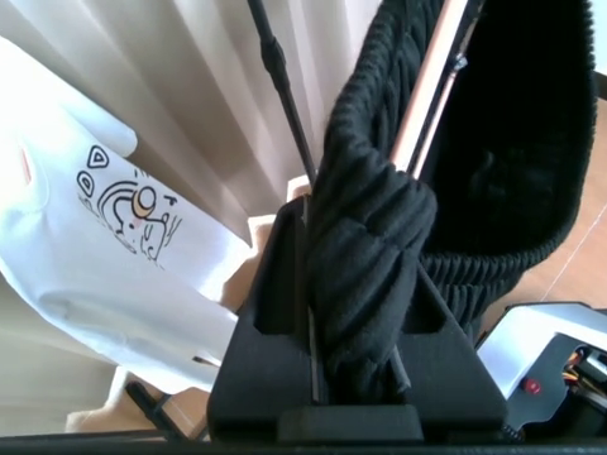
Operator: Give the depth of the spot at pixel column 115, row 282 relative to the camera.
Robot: Approx. 39.7 centimetres
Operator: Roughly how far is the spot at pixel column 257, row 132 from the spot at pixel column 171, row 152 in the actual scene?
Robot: Approx. 27.2 centimetres
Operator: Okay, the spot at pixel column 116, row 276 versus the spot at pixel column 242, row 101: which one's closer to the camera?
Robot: The spot at pixel column 116, row 276
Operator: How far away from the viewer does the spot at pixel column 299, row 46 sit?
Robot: Approx. 95.7 centimetres
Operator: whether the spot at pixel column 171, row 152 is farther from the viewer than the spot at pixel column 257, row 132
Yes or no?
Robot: No
